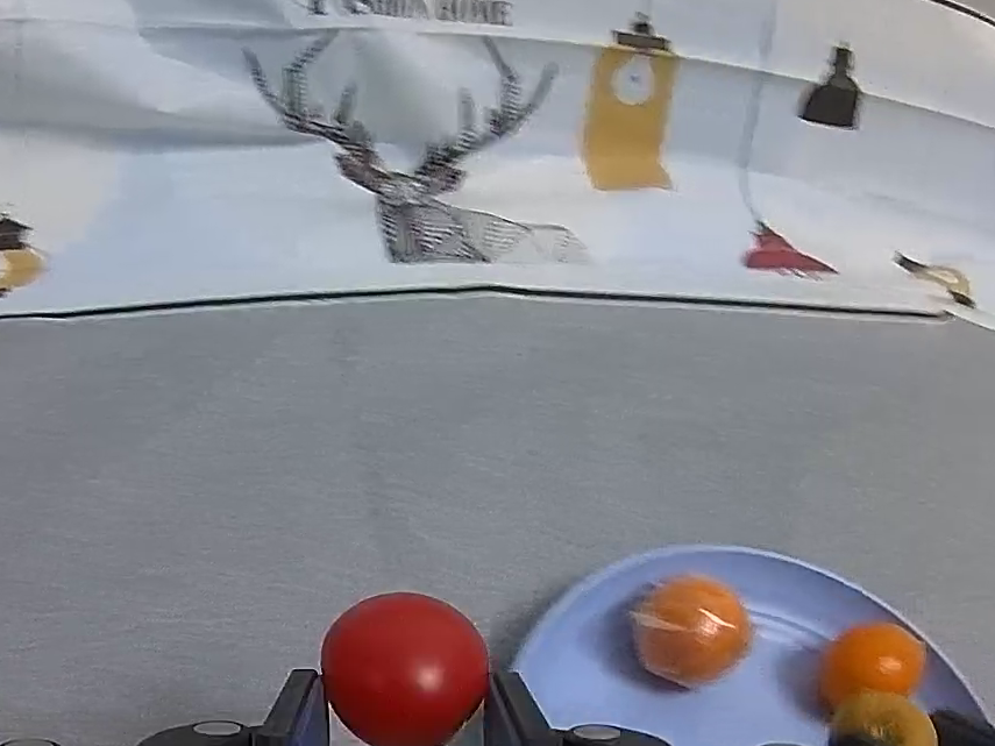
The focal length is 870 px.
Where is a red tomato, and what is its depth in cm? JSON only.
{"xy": [403, 672], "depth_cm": 14.1}
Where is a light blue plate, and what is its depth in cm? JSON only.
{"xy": [558, 648], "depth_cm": 27.4}
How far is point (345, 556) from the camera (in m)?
0.305
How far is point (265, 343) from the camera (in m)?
0.379
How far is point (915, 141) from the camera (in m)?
0.561
